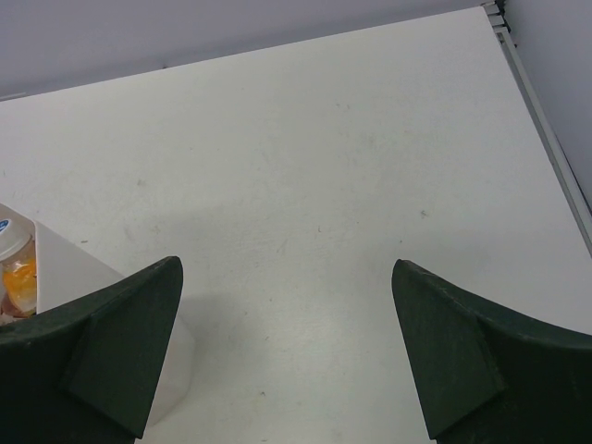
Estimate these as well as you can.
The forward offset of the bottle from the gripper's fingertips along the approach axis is 8 cm.
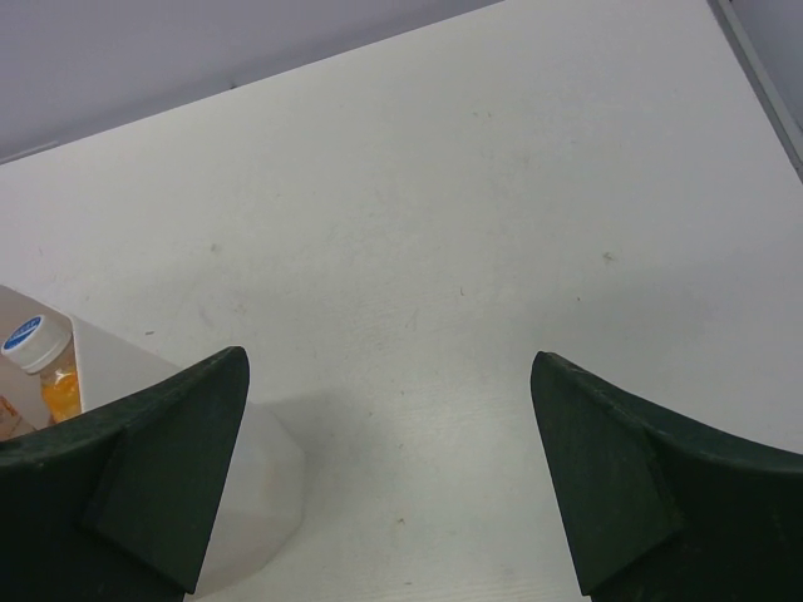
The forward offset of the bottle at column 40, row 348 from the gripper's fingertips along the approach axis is 8 cm.
